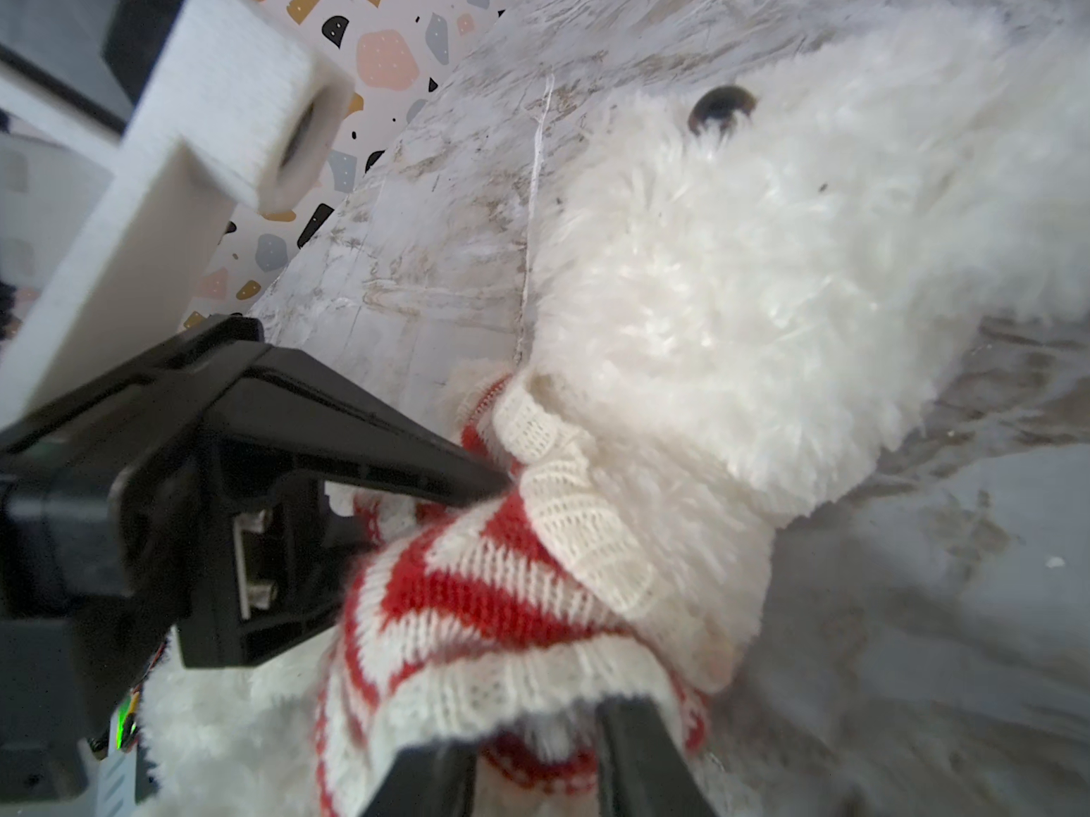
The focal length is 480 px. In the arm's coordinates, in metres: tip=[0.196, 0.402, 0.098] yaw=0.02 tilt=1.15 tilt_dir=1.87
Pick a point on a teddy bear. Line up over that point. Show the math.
Teddy bear: pixel (788, 231)
Spot straight below the gripper: (530, 659)
Error right in the picture ≈ 0.068 m
Error up in the picture ≈ 0.069 m
Picture right, in the arm's axes = (cos(yaw), sin(yaw)) = (cos(0.02), sin(0.02)) = (1.000, 0.020)
Picture up, in the arm's axes = (-sin(yaw), cos(yaw)) = (-0.020, 1.000)
Move = error right * picture right + error up * picture up = 0.068 * (1.000, 0.020) + 0.069 * (-0.020, 1.000) = (0.067, 0.070) m
Goal = tip + move = (0.196, 0.402) + (0.067, 0.070) = (0.263, 0.472) m
Length of the move = sqrt(0.067^2 + 0.070^2) = 0.097 m
Lined up before the move (within 0.02 m)? 0.097 >= 0.02, so no
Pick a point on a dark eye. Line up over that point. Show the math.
Dark eye: pixel (723, 102)
Spot straight below the gripper: (530, 659)
Error right in the picture ≈ 0.065 m
Error up in the picture ≈ 0.103 m
Picture right, in the arm's axes = (cos(yaw), sin(yaw)) = (cos(0.02), sin(0.02)) = (1.000, 0.020)
Picture up, in the arm's axes = (-sin(yaw), cos(yaw)) = (-0.020, 1.000)
Move = error right * picture right + error up * picture up = 0.065 * (1.000, 0.020) + 0.103 * (-0.020, 1.000) = (0.063, 0.104) m
Goal = tip + move = (0.196, 0.402) + (0.063, 0.104) = (0.259, 0.506) m
Length of the move = sqrt(0.063^2 + 0.104^2) = 0.122 m
Lined up before the move (within 0.02 m)? 0.122 >= 0.02, so no
